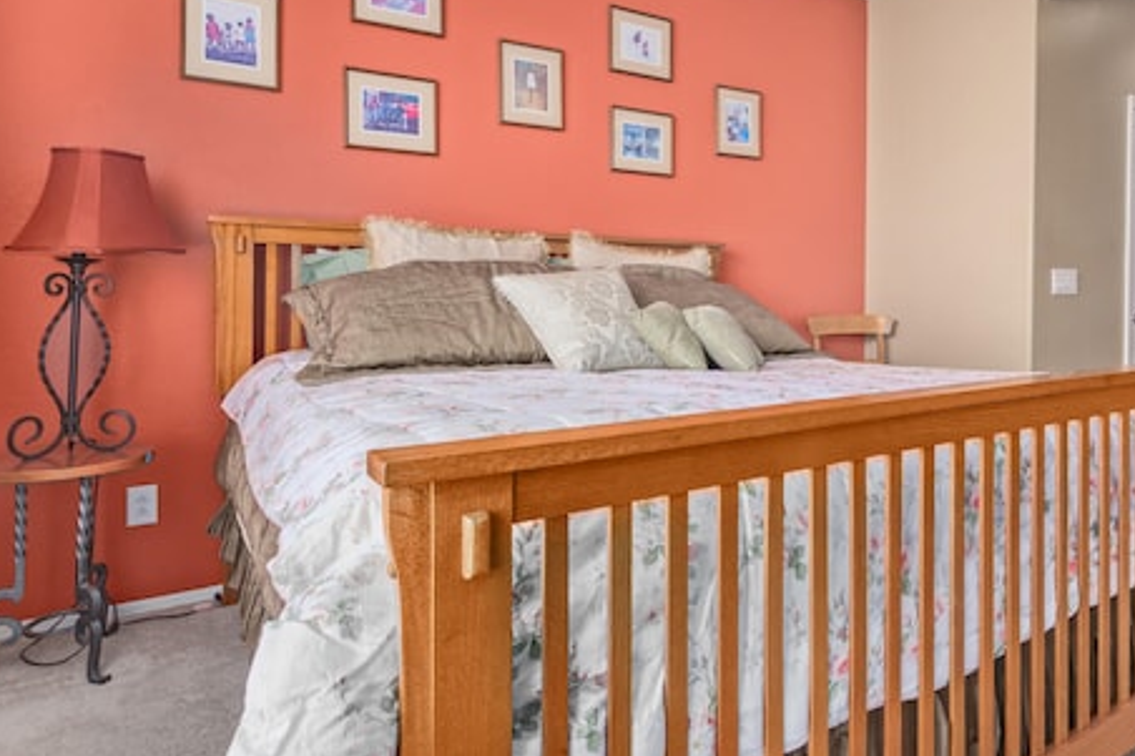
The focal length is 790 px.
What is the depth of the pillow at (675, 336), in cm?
228.7
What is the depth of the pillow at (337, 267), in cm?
254.1
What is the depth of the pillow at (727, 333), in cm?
237.1
